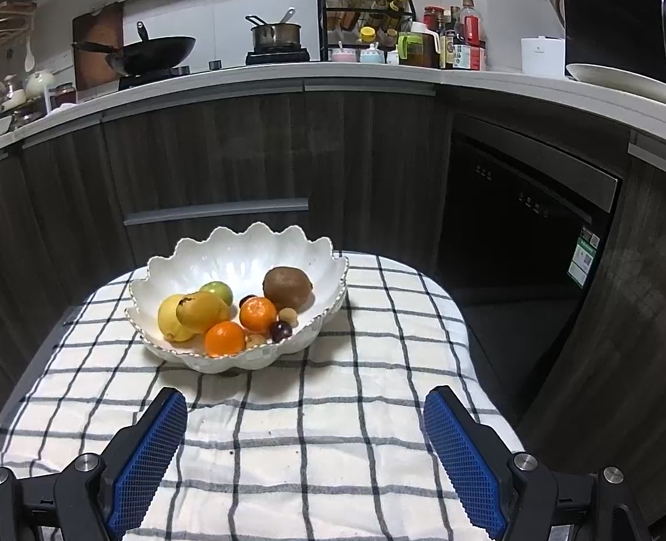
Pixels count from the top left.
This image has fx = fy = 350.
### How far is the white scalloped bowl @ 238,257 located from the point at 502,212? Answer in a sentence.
Measured point to point, the white scalloped bowl @ 238,257 and the point at 502,212 are 54.0 centimetres apart.

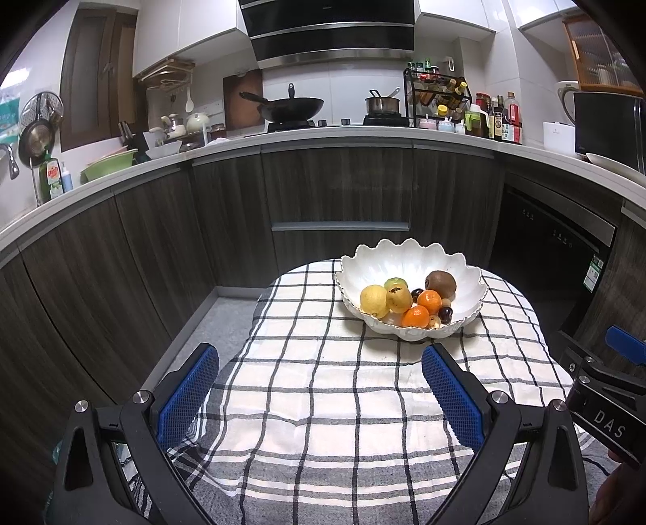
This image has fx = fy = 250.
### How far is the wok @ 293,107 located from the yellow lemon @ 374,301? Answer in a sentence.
Measured point to point, the wok @ 293,107 and the yellow lemon @ 374,301 are 97.8 centimetres apart.

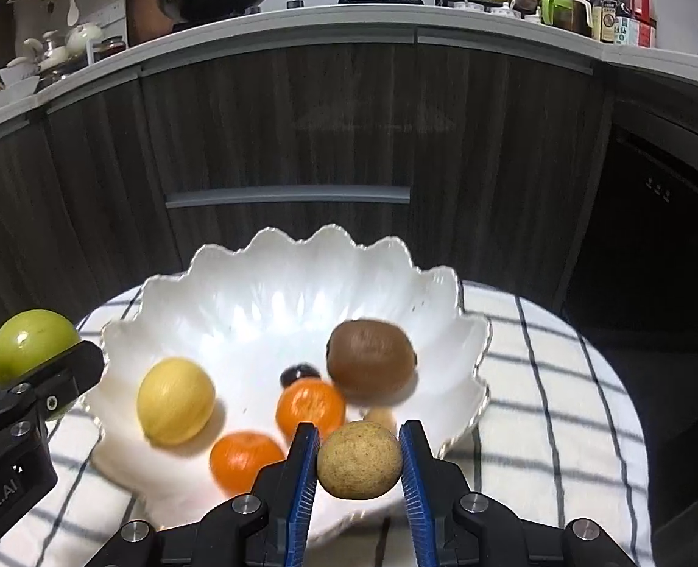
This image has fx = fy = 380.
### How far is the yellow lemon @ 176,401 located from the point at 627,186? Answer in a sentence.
Measured point to point, the yellow lemon @ 176,401 and the point at 627,186 are 74.6 centimetres apart.

